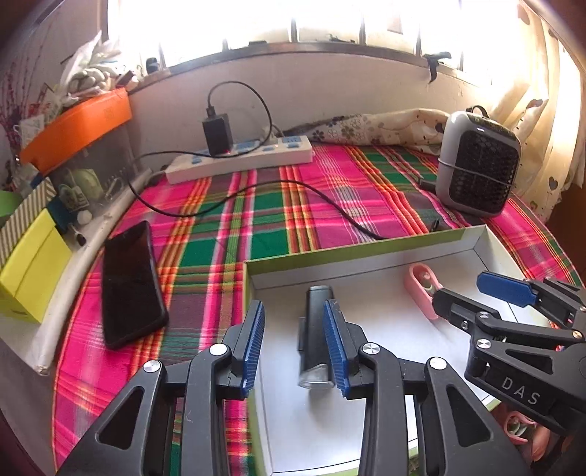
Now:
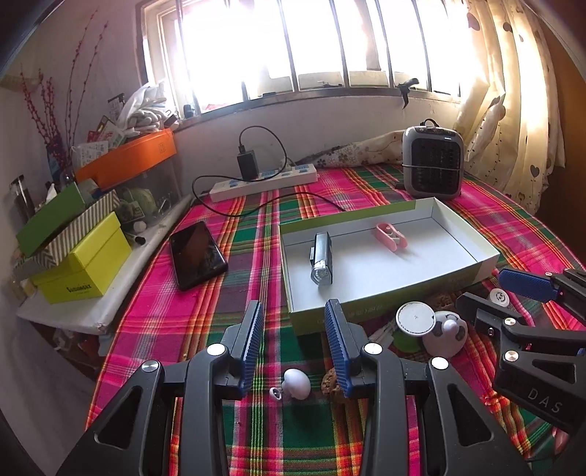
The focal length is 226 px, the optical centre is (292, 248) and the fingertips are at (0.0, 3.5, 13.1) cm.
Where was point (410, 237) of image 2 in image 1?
[449, 284]
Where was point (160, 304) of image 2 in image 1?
[89, 363]
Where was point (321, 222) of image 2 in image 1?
[320, 258]
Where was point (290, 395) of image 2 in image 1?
out of view
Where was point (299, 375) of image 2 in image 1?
out of view
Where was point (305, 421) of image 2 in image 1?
out of view
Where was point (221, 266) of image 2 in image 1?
[157, 319]
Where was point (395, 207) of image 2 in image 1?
[435, 236]
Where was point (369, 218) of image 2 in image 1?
[396, 252]
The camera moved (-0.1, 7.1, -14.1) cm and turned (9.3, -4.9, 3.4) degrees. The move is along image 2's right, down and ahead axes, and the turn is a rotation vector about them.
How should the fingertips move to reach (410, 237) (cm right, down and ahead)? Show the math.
Same point in image 1: (449, 284)
Lens distortion: too large to triangulate
Estimated depth ≈ 30.1 cm
Right of the camera ≈ 17.3 cm
Down from the camera ≈ -1.7 cm
From the fingertips = (right, down, depth) − fingertips = (17.3, -1.7, 30.1) − (0.0, 3.5, 13.1) = (17.3, -5.2, 17.0) cm
Is that point where the fingertips would close? no
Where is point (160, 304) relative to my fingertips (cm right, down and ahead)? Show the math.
Same point in image 1: (89, 363)
Lens distortion: too large to triangulate
Estimated depth ≈ 27.2 cm
Right of the camera ≈ -18.7 cm
Down from the camera ≈ 7.9 cm
From the fingertips = (right, down, depth) − fingertips = (-18.7, 7.9, 27.2) − (0.0, 3.5, 13.1) = (-18.7, 4.4, 14.1) cm
Is that point where the fingertips would close? no
